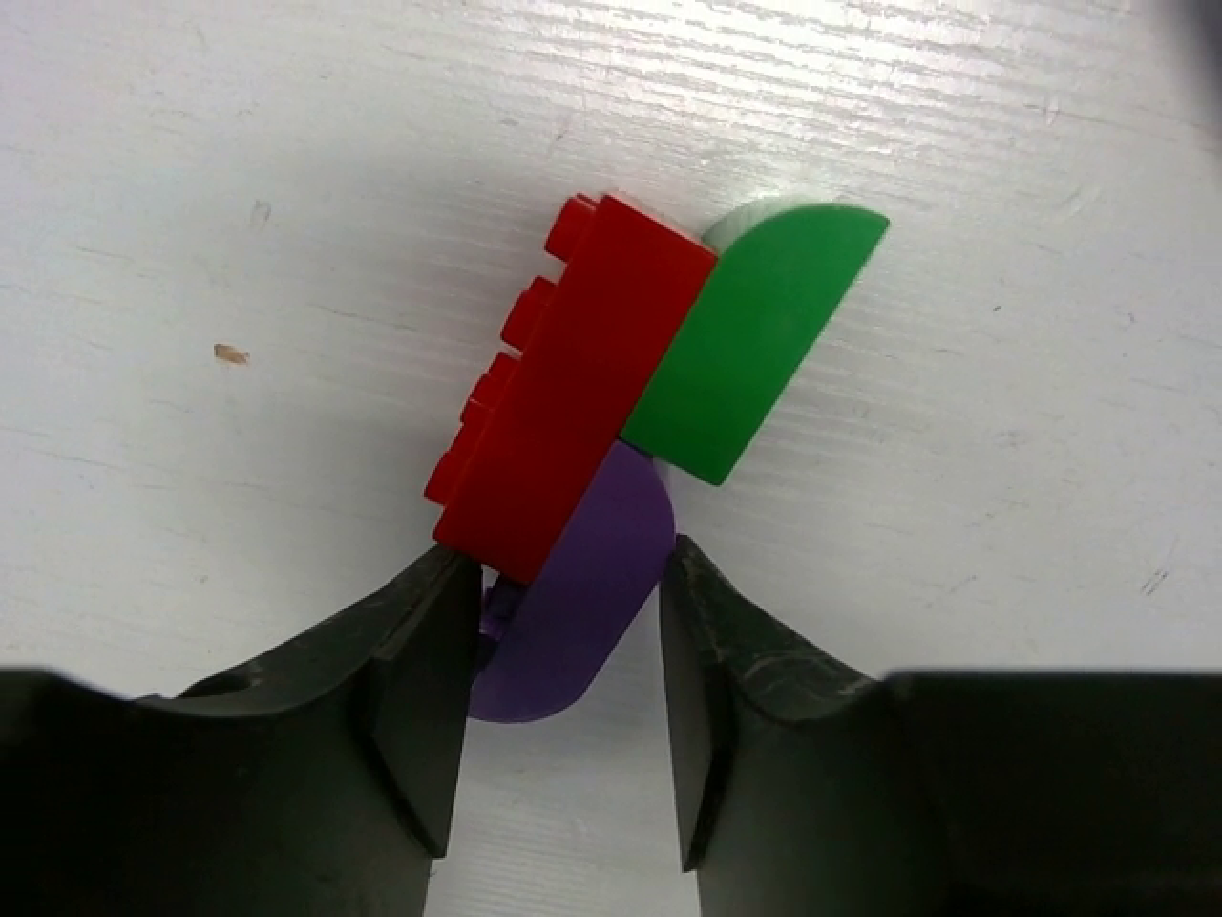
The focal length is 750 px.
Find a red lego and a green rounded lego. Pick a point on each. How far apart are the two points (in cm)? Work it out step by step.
Red lego: pixel (573, 383), depth ≈ 12.3 cm
Green rounded lego: pixel (755, 335), depth ≈ 12.1 cm
Difference across the image ≈ 3.0 cm
Depth difference = 12.3 - 12.1 = 0.2 cm
Distance = √(difference across the image² + depth difference²) = √(3.0² + 0.2²) = 3.0 cm
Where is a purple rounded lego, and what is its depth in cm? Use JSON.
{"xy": [573, 602], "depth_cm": 13.8}
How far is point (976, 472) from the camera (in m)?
0.152
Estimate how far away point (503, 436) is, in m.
0.126
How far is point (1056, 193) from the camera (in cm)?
13.2
